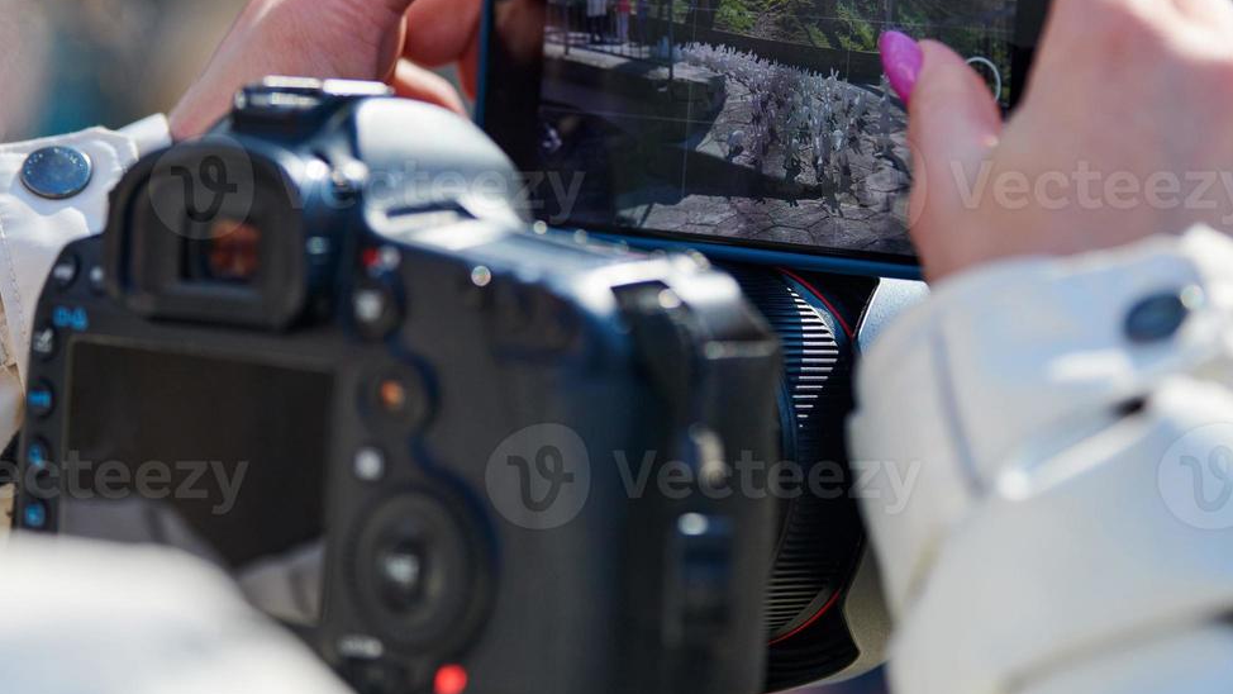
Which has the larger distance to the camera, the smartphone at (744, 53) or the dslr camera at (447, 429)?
smartphone

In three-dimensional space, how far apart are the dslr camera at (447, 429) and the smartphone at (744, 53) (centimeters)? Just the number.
19.5

